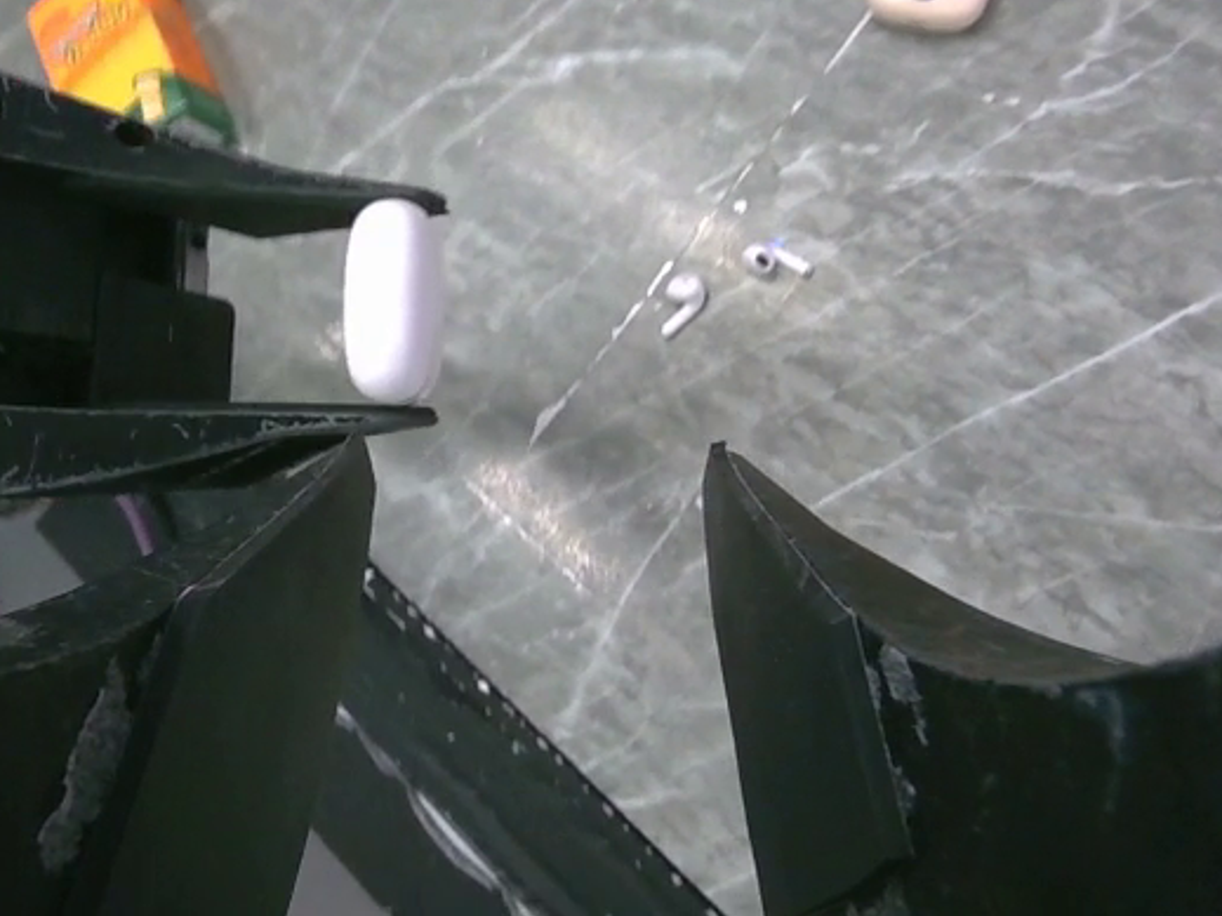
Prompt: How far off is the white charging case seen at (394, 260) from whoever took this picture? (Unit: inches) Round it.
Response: Approximately 9 in

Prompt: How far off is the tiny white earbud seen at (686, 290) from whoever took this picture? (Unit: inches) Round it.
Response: Approximately 17 in

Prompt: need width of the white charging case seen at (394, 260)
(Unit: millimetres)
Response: Approximately 25 mm

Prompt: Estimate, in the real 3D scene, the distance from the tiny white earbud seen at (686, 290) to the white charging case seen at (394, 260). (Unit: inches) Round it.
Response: Approximately 9 in

